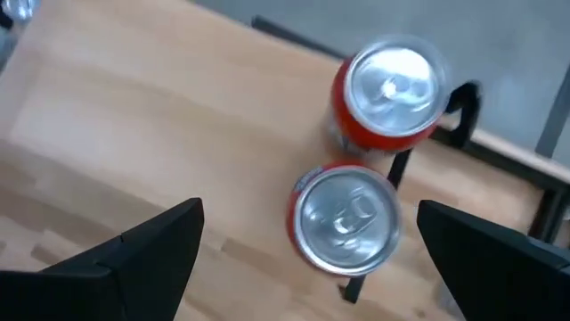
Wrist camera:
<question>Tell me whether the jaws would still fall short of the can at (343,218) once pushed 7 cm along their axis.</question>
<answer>No</answer>
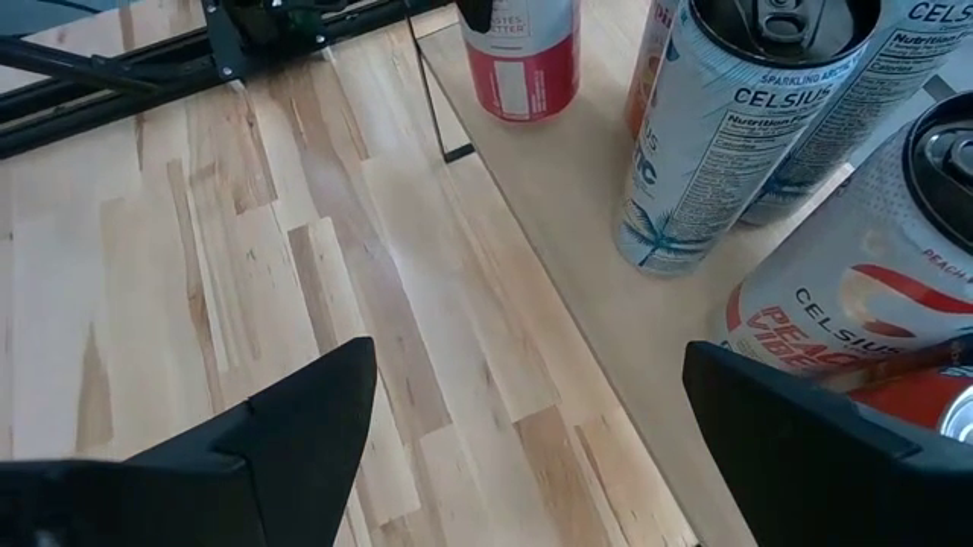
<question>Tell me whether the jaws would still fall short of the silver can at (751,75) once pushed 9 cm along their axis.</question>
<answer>No</answer>
